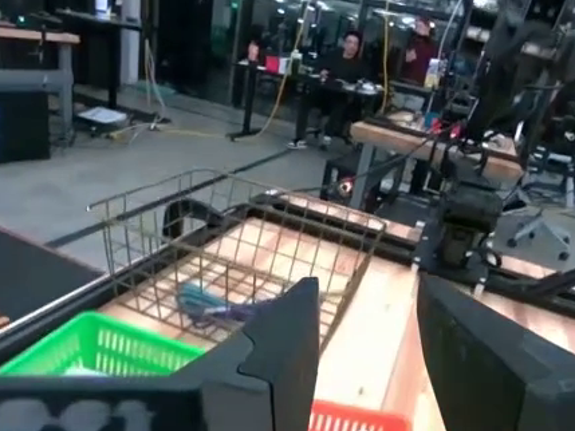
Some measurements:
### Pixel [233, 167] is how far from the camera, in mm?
3823 millimetres

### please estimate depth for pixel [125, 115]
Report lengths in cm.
432.3 centimetres

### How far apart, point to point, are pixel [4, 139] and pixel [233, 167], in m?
1.598 metres

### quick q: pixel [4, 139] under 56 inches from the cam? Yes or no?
No

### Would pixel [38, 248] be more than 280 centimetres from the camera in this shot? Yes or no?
No

